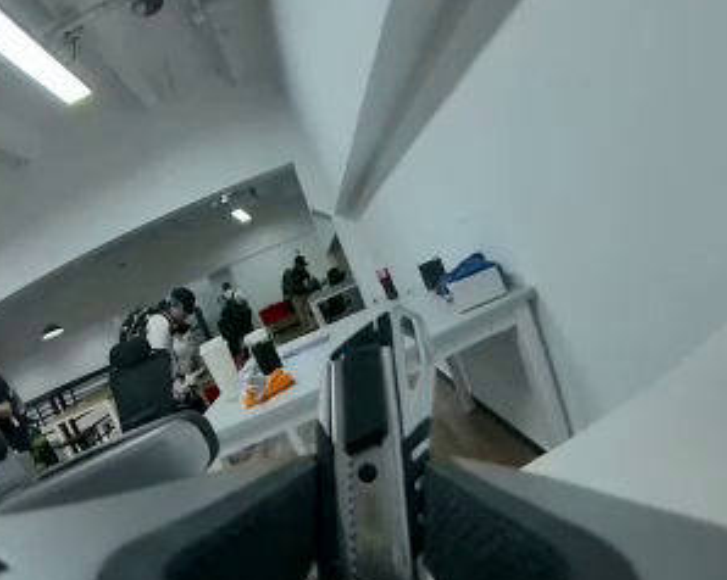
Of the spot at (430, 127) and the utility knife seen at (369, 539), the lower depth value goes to the utility knife seen at (369, 539).
